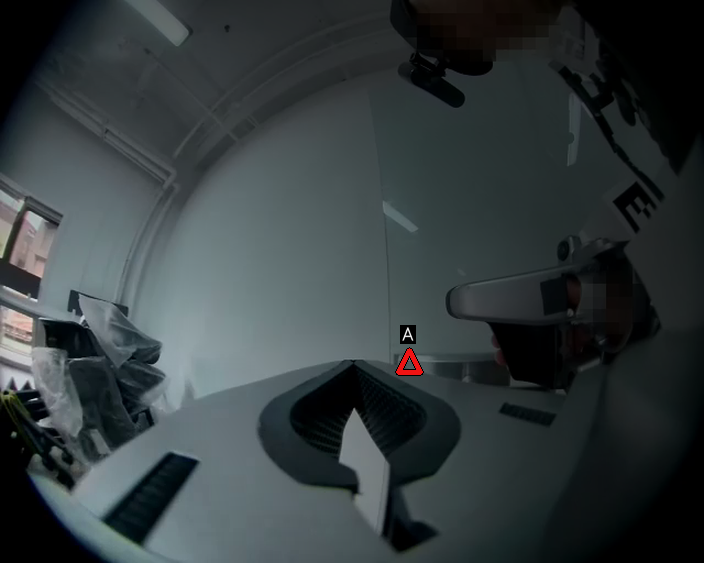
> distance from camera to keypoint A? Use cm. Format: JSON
{"estimate_cm": 25.5}
